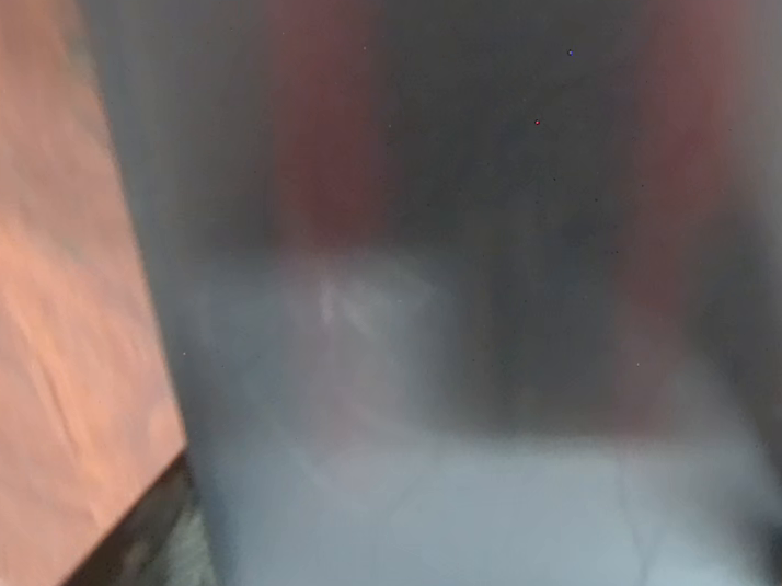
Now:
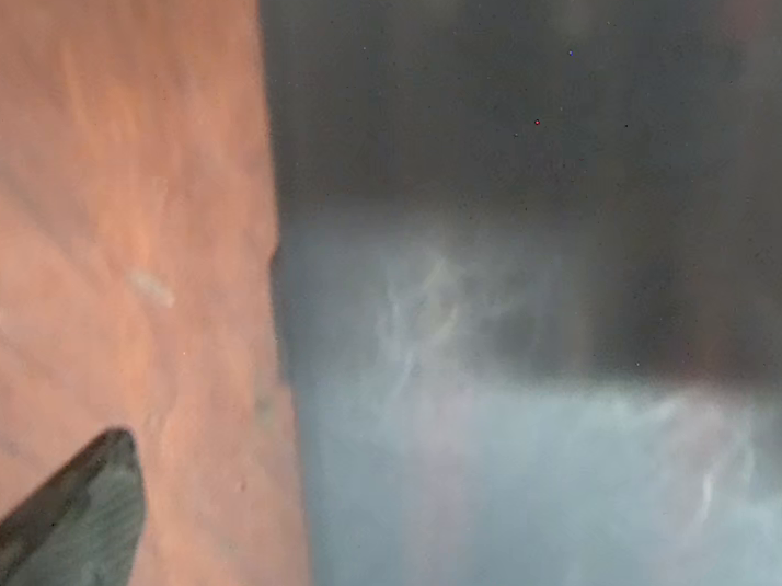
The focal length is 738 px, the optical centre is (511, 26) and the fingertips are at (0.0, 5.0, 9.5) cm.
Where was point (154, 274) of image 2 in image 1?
out of view
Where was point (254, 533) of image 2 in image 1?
[98, 227]
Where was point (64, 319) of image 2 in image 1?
out of view
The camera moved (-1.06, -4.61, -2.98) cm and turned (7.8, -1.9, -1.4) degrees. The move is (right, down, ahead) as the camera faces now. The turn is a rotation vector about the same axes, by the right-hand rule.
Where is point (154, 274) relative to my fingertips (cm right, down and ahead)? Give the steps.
In image 1: out of view, so can't triangulate
Depth ~ 11.8 cm
Right of the camera ~ -5.7 cm
Down from the camera ~ 3.7 cm
From the fingertips = (right, down, depth) - fingertips = (-5.7, 3.7, 11.8) - (0.0, 5.0, 9.5) = (-5.7, -1.3, 2.3) cm
Between the fingers? no
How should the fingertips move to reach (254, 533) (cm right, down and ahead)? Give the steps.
In image 1: (98, 227)
Lens distortion: small, but non-square pixels can throw off triangulation
Depth ~ 13.4 cm
Right of the camera ~ -4.7 cm
Down from the camera ~ 8.6 cm
From the fingertips = (right, down, depth) - fingertips = (-4.7, 8.6, 13.4) - (0.0, 5.0, 9.5) = (-4.7, 3.6, 3.9) cm
Between the fingers? no
